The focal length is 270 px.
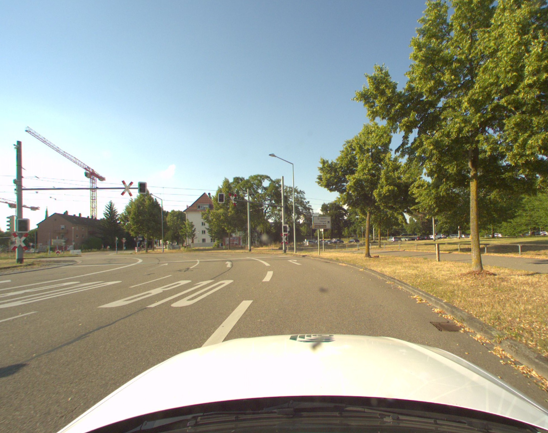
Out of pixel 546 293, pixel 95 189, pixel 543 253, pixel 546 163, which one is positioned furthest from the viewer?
pixel 95 189

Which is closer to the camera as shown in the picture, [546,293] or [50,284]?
[546,293]

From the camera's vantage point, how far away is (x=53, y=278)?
13320 millimetres

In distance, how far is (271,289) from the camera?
8155 mm

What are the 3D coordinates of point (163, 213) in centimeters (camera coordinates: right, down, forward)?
(-2085, -39, 5500)

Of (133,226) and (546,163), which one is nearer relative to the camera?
(546,163)

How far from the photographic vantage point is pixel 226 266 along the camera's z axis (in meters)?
16.7

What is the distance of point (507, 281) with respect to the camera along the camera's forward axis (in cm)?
657

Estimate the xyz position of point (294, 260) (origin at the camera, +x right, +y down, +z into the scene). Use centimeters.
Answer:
(158, 321, 1940)

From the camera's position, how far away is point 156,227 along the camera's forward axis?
52500mm

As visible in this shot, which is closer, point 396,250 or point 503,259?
point 503,259

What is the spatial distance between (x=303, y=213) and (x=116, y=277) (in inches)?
1866

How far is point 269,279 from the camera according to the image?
10.2 m

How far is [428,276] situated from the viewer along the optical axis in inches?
331

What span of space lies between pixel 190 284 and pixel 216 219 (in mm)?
31868

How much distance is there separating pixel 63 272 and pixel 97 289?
353 inches

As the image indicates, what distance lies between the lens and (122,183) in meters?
24.2

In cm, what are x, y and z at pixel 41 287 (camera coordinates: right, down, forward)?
(-813, 254, 1055)

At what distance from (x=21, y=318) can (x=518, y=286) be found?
11.5 metres

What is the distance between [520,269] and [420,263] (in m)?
4.66

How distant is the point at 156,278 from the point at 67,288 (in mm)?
2821

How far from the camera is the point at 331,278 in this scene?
9735mm

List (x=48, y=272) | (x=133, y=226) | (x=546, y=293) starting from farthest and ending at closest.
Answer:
(x=133, y=226) → (x=48, y=272) → (x=546, y=293)
